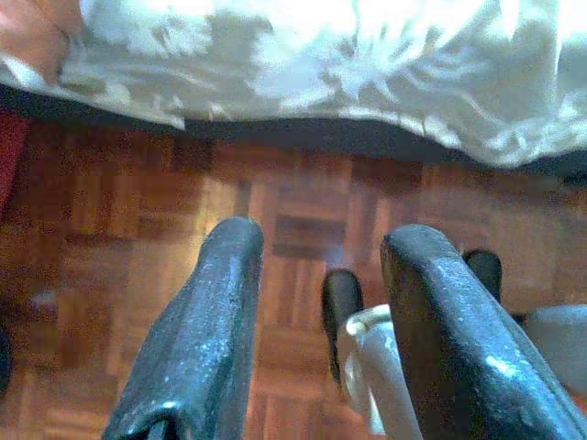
[request] Which of the point at column 212, row 61 or the point at column 353, row 244 is the shorter distance from the camera?
[A] the point at column 353, row 244
[B] the point at column 212, row 61
[reply] [B] the point at column 212, row 61
[request] How far is the point at column 297, row 388 from where the picture was taken?
[A] 35.4 cm
[B] 68.1 cm
[C] 252.4 cm
[D] 131.1 cm
[reply] [B] 68.1 cm
[request] What's the camera's distance to the point at column 105, row 43?
[A] 29.4 cm
[B] 42.2 cm
[reply] [A] 29.4 cm
[request] Which lies at a shorter distance from the camera: the point at column 505, row 257 or the point at column 449, row 63?
[A] the point at column 505, row 257
[B] the point at column 449, row 63
[reply] [B] the point at column 449, row 63
[request] Tell me the distance between the camera and the point at column 68, row 358.
[A] 36.9 cm
[B] 133.8 cm
[C] 70.3 cm
[D] 255.0 cm
[reply] [C] 70.3 cm
